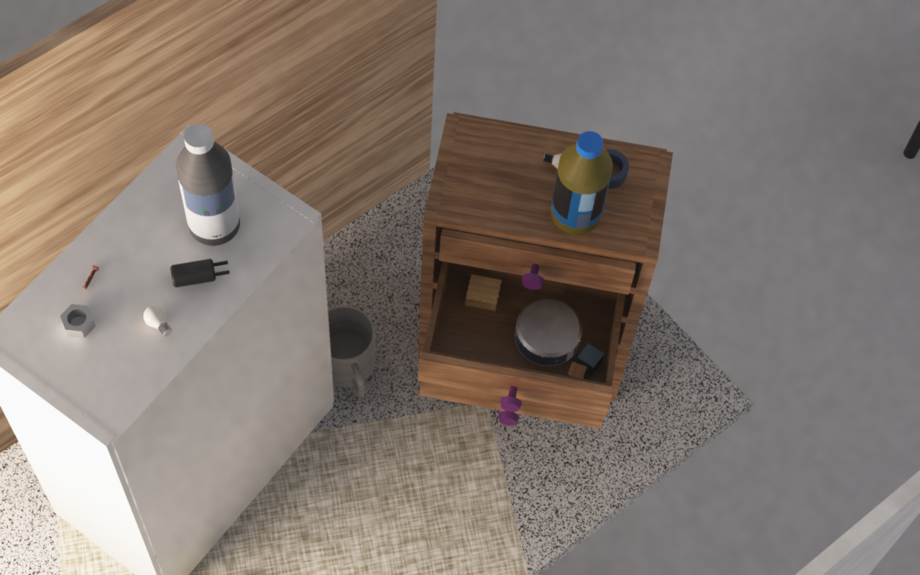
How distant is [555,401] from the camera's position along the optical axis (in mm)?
2069

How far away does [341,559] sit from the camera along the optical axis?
224.8 cm

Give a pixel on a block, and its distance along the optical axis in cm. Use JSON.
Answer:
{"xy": [483, 292], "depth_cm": 213.0}

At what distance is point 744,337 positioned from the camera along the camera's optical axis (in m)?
3.336

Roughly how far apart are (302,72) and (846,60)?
169.2 cm

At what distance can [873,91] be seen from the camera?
11.942ft

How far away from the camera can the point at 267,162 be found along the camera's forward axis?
2535 mm

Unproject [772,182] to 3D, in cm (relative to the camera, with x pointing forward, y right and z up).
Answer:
(351.6, 67.2, 22.5)

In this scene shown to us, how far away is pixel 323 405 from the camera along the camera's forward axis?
2315 millimetres

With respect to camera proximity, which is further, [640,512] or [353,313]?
[640,512]

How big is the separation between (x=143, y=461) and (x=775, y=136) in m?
2.086

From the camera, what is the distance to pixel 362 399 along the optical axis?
2.363 metres

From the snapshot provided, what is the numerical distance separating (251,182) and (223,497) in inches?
19.05

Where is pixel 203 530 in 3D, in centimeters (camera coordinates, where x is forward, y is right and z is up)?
(217.6, -34.1, -32.4)

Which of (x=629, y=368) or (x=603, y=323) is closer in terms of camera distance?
(x=603, y=323)

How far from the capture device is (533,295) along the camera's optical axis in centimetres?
215.4

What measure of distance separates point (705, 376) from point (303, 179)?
732 mm

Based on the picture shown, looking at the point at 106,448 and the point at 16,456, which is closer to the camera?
the point at 106,448
